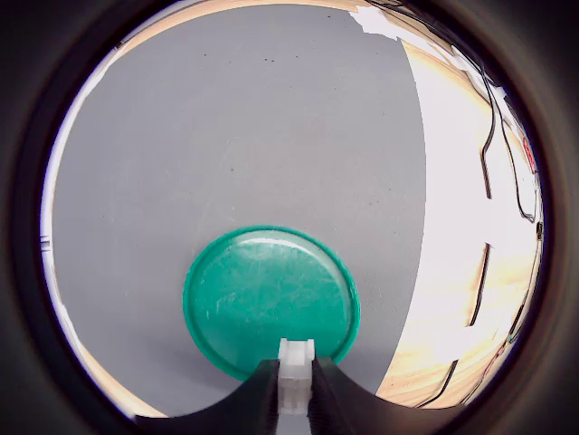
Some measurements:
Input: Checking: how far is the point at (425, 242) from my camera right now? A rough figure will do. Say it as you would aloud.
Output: Eleven centimetres.
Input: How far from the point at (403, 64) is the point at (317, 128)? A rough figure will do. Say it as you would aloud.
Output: Nine centimetres.
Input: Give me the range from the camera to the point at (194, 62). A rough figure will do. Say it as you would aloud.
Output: Twelve centimetres.
